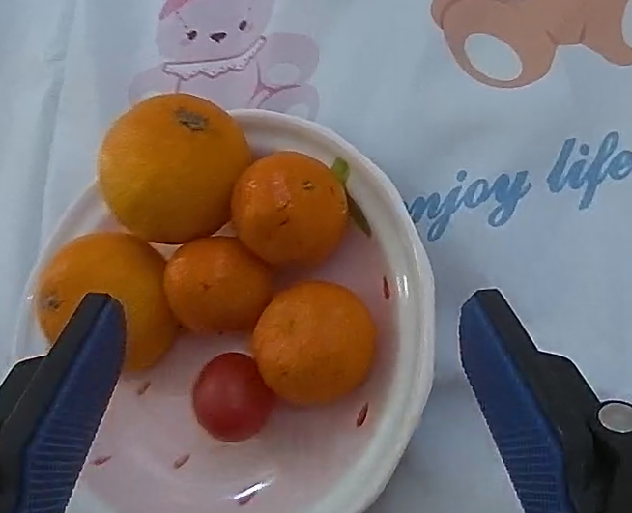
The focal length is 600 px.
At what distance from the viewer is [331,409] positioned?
21.9 centimetres

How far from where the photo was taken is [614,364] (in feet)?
0.58

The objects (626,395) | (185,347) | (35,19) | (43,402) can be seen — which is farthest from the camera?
(35,19)

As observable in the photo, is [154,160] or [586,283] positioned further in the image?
[154,160]

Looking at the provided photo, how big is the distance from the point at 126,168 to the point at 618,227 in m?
0.18

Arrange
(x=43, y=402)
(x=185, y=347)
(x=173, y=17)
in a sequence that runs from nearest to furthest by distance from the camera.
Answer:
(x=43, y=402) < (x=185, y=347) < (x=173, y=17)

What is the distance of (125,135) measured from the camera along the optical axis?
0.729 ft

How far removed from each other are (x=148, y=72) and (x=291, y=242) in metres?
0.15

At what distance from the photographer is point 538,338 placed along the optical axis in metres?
0.19

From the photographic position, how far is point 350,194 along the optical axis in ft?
0.75

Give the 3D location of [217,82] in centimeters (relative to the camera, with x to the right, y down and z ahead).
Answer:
(-4.8, -8.5, 28.2)

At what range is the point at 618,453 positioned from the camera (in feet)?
0.24

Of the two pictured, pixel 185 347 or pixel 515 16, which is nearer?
pixel 515 16

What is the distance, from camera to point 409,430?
184 mm

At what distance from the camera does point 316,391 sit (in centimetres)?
20.6

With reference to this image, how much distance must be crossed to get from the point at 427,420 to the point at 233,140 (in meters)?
0.13

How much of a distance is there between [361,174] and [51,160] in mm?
187

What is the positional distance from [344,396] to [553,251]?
0.09 m

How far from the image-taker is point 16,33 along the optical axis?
350mm

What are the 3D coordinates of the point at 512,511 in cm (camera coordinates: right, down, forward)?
(6.4, 8.7, 17.8)

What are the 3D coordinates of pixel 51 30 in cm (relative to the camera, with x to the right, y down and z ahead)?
(-17.1, -14.0, 33.6)

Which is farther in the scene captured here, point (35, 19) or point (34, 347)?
point (35, 19)

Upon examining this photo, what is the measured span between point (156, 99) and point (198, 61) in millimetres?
74
